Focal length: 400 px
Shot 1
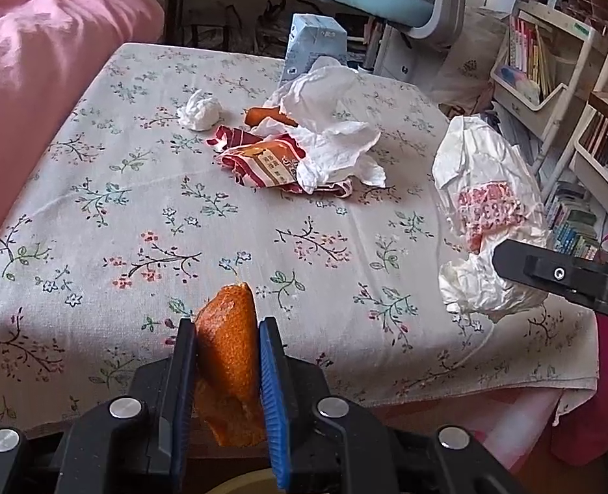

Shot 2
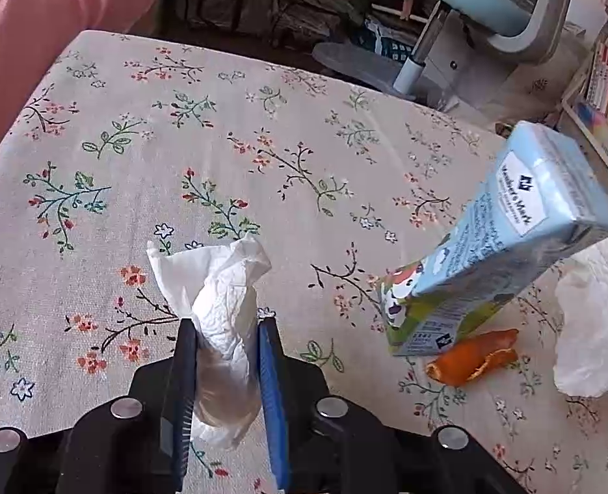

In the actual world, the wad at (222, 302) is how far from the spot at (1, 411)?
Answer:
Approximately 9.7 cm
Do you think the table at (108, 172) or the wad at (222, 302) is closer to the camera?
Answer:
The wad
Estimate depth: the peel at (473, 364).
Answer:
Approximately 19.4 cm
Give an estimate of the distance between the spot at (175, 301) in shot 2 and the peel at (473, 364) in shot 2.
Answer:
Approximately 15.7 cm
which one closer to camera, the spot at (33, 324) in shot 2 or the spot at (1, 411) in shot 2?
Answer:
The spot at (1, 411) in shot 2
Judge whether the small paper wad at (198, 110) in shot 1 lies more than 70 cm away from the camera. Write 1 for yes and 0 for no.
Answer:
0
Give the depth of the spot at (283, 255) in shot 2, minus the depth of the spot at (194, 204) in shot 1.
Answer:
-7.9 cm
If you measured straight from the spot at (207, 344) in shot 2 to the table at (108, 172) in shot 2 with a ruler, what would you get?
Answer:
Approximately 12.9 cm
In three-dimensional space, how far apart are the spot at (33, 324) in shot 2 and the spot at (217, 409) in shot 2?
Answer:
Approximately 8.5 cm
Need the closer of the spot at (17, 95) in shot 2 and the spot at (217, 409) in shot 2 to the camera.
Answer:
The spot at (217, 409) in shot 2
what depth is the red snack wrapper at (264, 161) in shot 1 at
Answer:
Approximately 31.7 cm
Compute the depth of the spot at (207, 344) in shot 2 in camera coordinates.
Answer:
Approximately 11.1 cm
